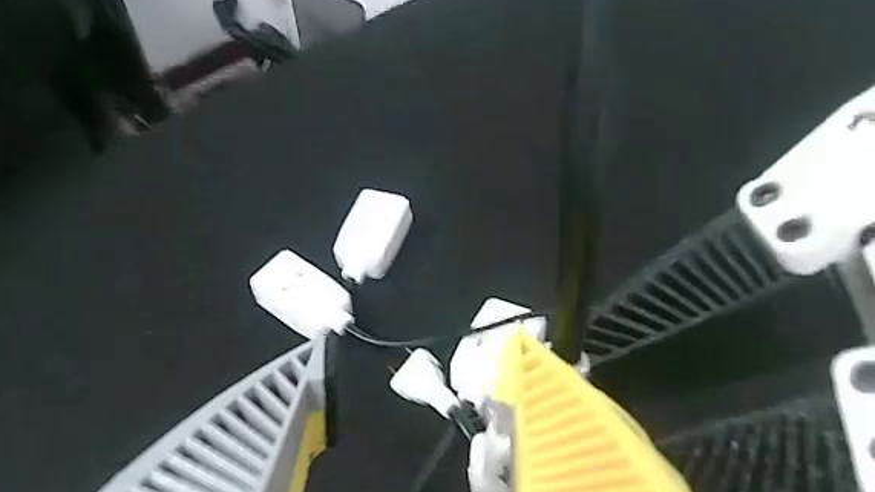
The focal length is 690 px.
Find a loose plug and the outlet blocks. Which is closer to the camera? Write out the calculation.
Loose plug: pixel (423, 382), depth ≈ 32.0 cm
Outlet blocks: pixel (296, 291), depth ≈ 35.5 cm
Compare the depths: 32.0 < 35.5
Closer: loose plug
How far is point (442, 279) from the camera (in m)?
0.365
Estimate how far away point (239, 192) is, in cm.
43.0
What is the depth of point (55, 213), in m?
0.443
